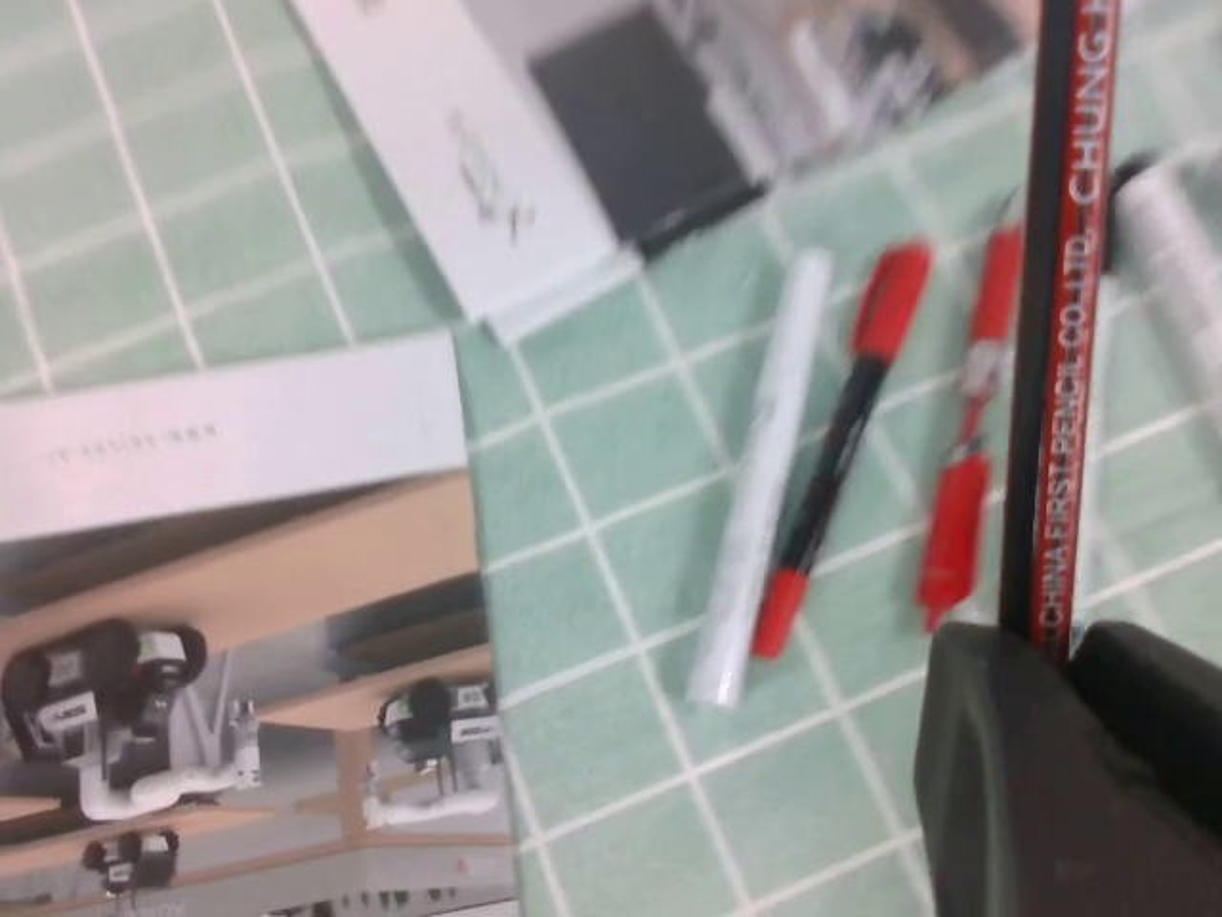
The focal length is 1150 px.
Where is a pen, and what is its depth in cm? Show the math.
Pixel: (902, 272)
Opposite edges: (753, 652), (913, 241)
Apparent size = √((913 − 753)² + (652 − 241)²) = 441 px
Real size ≈ 14.4 cm
Distance = focal length × real size ÷ apparent size = 1150 × 14.4 ÷ 441 = 37.6 cm
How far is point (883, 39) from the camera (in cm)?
39.6
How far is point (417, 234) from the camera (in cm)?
39.5
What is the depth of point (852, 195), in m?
0.393
